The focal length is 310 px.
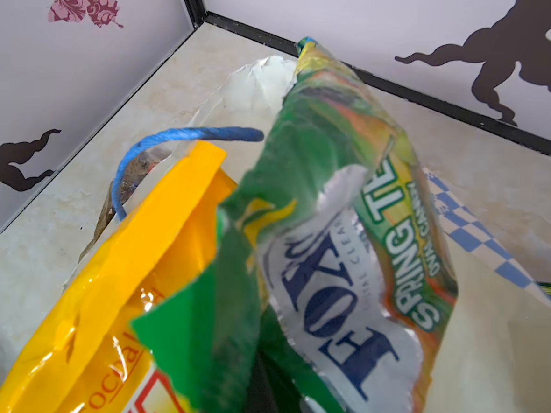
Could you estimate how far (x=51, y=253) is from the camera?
48.7cm

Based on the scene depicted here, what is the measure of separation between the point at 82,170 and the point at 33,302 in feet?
0.729

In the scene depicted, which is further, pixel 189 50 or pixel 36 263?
pixel 189 50

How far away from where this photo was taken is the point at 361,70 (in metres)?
0.589

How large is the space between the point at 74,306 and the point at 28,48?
584 mm

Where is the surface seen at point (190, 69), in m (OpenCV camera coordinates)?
(-0.178, -0.265, 0.617)

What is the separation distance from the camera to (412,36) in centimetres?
49.8

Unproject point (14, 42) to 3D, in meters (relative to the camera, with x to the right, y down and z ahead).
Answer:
(-0.424, -0.249, 0.447)

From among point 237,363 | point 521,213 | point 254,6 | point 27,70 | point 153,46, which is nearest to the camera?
point 237,363

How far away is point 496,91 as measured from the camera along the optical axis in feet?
1.623

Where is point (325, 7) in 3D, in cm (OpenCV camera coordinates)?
(8.4, -32.1, 53.6)

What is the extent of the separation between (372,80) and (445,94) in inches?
4.59

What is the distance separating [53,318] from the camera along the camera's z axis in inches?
3.78

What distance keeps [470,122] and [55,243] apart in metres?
0.696

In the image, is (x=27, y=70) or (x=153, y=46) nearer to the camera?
(x=27, y=70)

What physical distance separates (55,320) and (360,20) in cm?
57.4

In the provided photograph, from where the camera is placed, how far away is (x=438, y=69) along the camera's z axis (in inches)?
20.33

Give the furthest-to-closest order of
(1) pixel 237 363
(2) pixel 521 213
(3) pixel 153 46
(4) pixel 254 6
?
1. (3) pixel 153 46
2. (4) pixel 254 6
3. (2) pixel 521 213
4. (1) pixel 237 363

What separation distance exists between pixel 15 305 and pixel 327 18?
2.249 ft

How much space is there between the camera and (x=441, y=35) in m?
0.476

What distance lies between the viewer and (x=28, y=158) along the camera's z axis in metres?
0.555

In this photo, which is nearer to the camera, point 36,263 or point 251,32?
point 36,263

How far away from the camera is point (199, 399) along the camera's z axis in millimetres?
65
